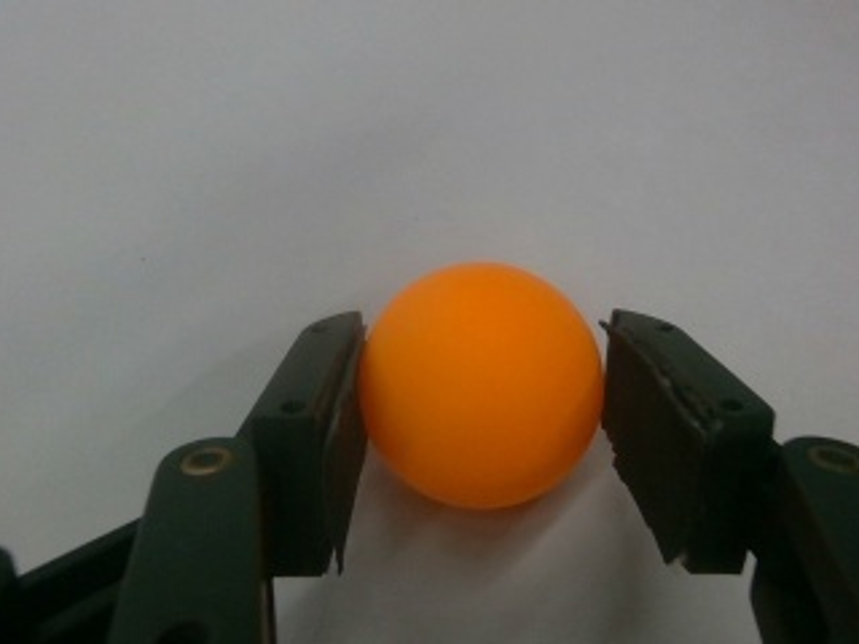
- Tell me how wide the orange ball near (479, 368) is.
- 0.035 meters
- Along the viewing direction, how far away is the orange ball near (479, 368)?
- 0.079 meters
